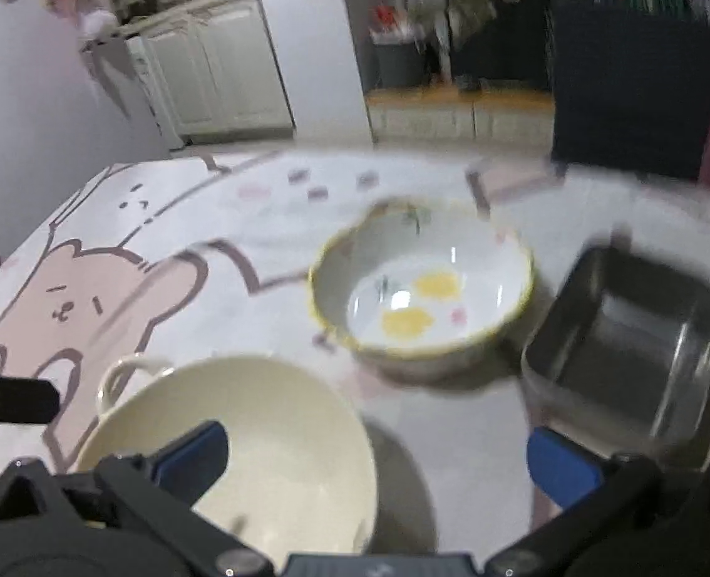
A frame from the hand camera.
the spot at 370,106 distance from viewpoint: 211 cm
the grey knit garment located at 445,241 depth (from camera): not visible
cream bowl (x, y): 278,448
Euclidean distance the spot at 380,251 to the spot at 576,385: 18 cm
